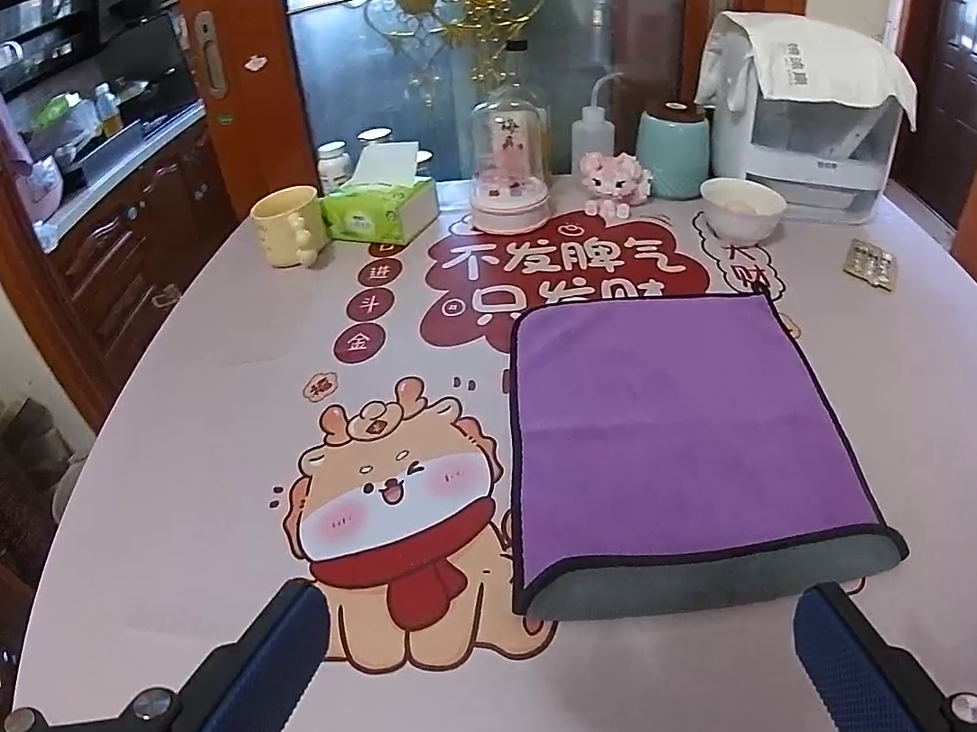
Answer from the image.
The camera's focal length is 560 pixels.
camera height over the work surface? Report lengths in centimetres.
34.9 cm

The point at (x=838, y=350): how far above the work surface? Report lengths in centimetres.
0.0 cm

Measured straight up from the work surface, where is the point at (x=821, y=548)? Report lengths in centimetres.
1.8 cm

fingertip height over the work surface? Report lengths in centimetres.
22.8 cm

